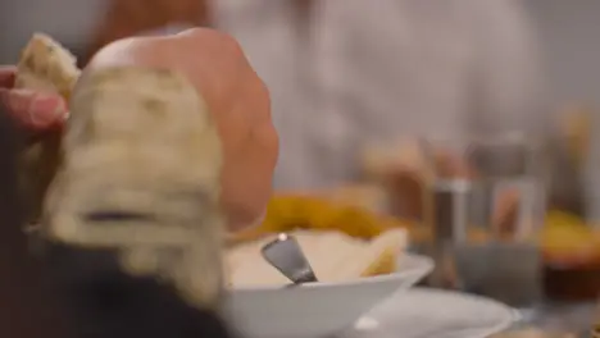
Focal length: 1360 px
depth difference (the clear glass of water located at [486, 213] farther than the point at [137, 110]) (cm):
50
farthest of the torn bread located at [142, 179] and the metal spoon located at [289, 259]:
metal spoon
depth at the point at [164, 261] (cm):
63
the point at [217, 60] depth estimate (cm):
71
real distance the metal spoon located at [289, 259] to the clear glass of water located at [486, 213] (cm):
42
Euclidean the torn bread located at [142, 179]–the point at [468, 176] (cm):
59
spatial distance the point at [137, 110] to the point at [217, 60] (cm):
8
